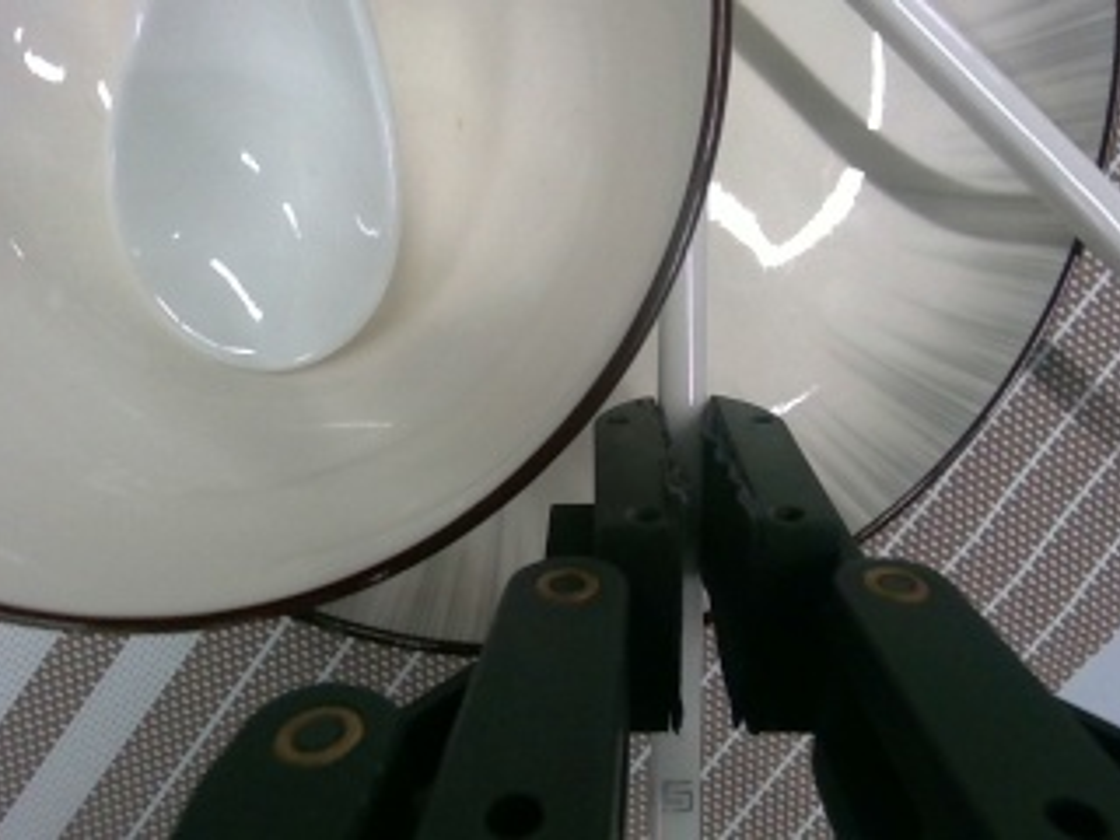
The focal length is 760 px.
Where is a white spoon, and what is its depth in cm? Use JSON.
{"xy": [250, 180], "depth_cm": 12.9}
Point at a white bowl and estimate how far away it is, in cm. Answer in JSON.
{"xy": [453, 264], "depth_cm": 13.9}
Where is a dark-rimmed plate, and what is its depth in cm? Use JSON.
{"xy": [904, 316], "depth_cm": 13.3}
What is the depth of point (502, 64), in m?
0.13
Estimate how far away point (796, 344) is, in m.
0.14
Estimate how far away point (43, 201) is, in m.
0.12
